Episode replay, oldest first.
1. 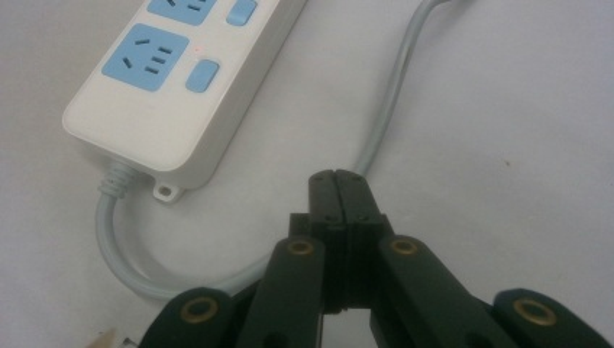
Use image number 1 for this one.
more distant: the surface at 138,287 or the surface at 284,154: the surface at 284,154
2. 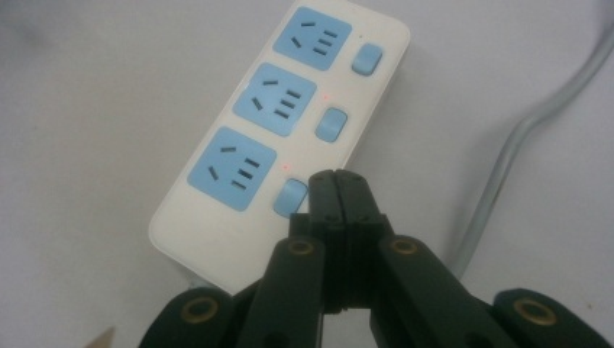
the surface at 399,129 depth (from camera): 19 cm
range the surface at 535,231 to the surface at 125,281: 22 cm
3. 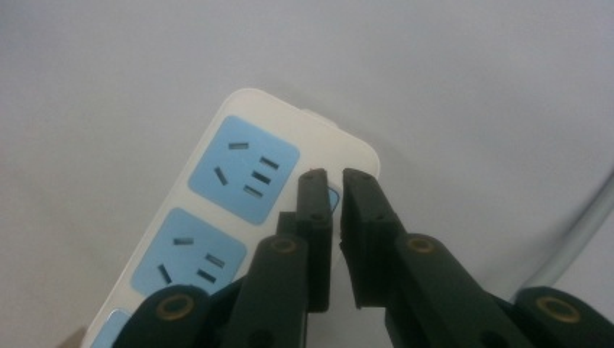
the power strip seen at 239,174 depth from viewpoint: 12 cm
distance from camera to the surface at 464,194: 15 cm
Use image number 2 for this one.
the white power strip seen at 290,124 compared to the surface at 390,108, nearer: the white power strip seen at 290,124
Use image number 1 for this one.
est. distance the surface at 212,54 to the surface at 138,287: 11 cm
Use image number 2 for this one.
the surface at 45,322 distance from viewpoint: 17 cm
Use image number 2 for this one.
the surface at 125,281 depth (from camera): 17 cm
